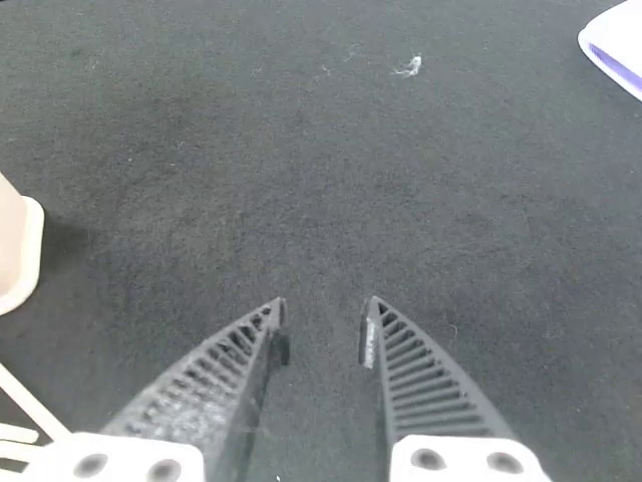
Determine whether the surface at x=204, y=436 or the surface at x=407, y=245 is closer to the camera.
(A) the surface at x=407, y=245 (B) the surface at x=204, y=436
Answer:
(B) the surface at x=204, y=436
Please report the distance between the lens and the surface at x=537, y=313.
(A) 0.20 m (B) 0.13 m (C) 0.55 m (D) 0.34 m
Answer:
(A) 0.20 m
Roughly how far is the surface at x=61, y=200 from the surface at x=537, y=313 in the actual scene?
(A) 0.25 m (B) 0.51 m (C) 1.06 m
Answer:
(A) 0.25 m
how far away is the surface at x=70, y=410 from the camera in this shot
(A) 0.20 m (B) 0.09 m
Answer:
(A) 0.20 m
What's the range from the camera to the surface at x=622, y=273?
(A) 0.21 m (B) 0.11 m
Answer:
(A) 0.21 m
